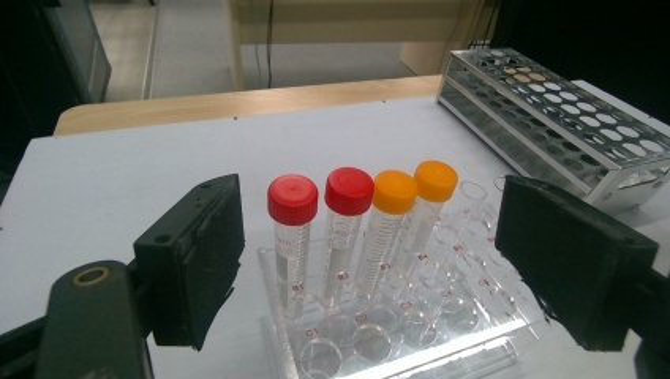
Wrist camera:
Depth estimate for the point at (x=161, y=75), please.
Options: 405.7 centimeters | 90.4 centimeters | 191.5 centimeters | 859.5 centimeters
191.5 centimeters
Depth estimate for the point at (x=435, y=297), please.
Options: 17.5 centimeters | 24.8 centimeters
17.5 centimeters
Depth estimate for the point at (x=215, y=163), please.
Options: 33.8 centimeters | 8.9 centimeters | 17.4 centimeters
33.8 centimeters
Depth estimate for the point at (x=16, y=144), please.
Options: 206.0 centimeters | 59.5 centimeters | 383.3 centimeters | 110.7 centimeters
110.7 centimeters
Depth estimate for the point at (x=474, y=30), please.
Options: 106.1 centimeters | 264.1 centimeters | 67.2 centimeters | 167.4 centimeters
167.4 centimeters
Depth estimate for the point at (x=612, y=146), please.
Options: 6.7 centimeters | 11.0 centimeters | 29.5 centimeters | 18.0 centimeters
29.5 centimeters
